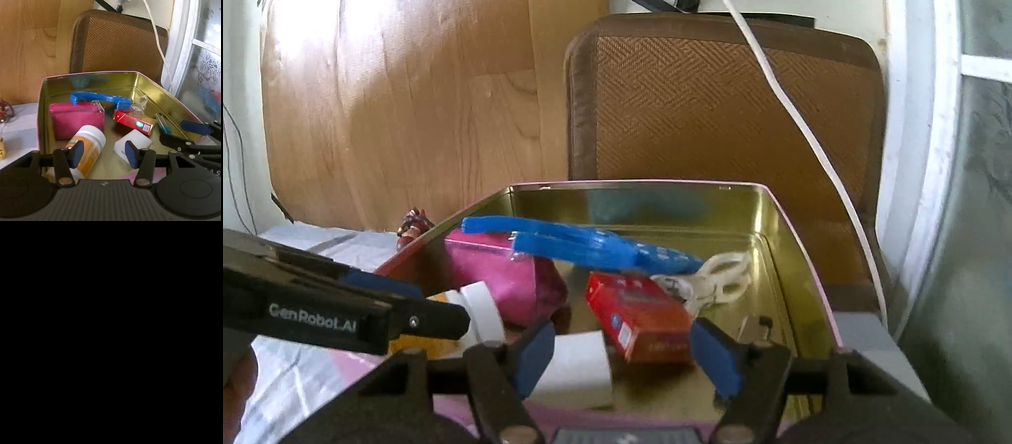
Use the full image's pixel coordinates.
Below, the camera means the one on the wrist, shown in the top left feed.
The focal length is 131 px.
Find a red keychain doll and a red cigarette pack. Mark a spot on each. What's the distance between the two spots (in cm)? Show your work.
Red keychain doll: at (0, 112), depth ≈ 24.9 cm
Red cigarette pack: at (131, 120), depth ≈ 25.3 cm
Gap in the image plane ≈ 31.7 cm
Depth gap = 25.3 - 24.9 = 0.4 cm
Total distance = √(gap in the image plane² + depth gap²) = √(31.7² + 0.4²) = 31.7 cm
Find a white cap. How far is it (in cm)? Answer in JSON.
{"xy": [94, 133], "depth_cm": 19.4}
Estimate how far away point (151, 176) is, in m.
0.06
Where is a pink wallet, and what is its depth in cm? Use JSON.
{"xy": [75, 120], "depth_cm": 22.2}
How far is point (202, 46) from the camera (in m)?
0.34
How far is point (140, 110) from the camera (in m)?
0.30
